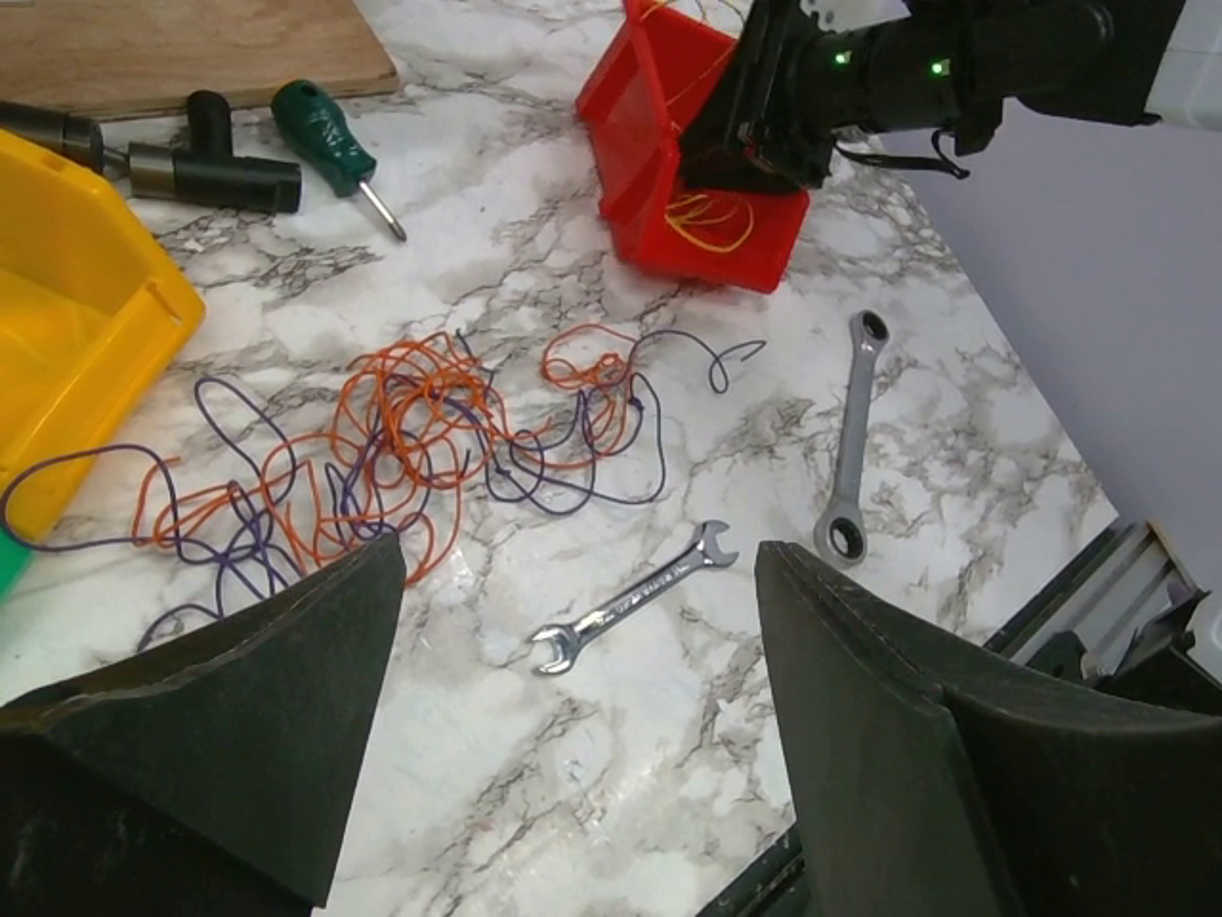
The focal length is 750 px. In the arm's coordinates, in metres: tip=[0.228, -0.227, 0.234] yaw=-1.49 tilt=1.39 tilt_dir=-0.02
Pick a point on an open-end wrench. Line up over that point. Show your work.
Open-end wrench: at (701, 553)
Spot straight below the gripper: (367, 724)
Gap right in the picture ≈ 0.172 m
Gap up in the picture ≈ 0.107 m
Picture right, in the arm's axes = (cos(yaw), sin(yaw)) = (cos(-1.49), sin(-1.49)) = (0.081, -0.997)
Picture up, in the arm's axes = (-sin(yaw), cos(yaw)) = (0.997, 0.081)
Move = gap right · picture right + gap up · picture up = 0.172 · (0.081, -0.997) + 0.107 · (0.997, 0.081) = (0.121, -0.163) m
New position = tip + move = (0.228, -0.227) + (0.121, -0.163) = (0.349, -0.390) m
Distance to move = √(0.121² + (-0.163)²) = 0.203 m
Lined up already (within 0.02 m)? 0.203 ≥ 0.02, so no
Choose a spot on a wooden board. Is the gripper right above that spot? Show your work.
Wooden board: at (104, 58)
Spot straight below the gripper: (367, 724)
Gap right in the picture ≈ -0.179 m
Gap up in the picture ≈ 0.298 m
Picture right, in the arm's axes = (cos(yaw), sin(yaw)) = (cos(-1.49), sin(-1.49)) = (0.081, -0.997)
Picture up, in the arm's axes = (-sin(yaw), cos(yaw)) = (0.997, 0.081)
Move = gap right · picture right + gap up · picture up = -0.179 · (0.081, -0.997) + 0.298 · (0.997, 0.081) = (0.283, 0.203) m
New position = tip + move = (0.228, -0.227) + (0.283, 0.203) = (0.511, -0.024) m
Distance to move = √(0.283² + 0.203²) = 0.348 m
Lined up (within 0.02 m)? 0.348 ≥ 0.02, so no
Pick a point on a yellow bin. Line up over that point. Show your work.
Yellow bin: at (65, 310)
Spot straight below the gripper: (367, 724)
Gap right in the picture ≈ -0.156 m
Gap up in the picture ≈ 0.159 m
Picture right, in the arm's axes = (cos(yaw), sin(yaw)) = (cos(-1.49), sin(-1.49)) = (0.081, -0.997)
Picture up, in the arm's axes = (-sin(yaw), cos(yaw)) = (0.997, 0.081)
Move = gap right · picture right + gap up · picture up = -0.156 · (0.081, -0.997) + 0.159 · (0.997, 0.081) = (0.146, 0.168) m
New position = tip + move = (0.228, -0.227) + (0.146, 0.168) = (0.374, -0.059) m
Distance to move = √(0.146² + 0.168²) = 0.223 m
Lined up already (within 0.02 m)? 0.223 ≥ 0.02, so no
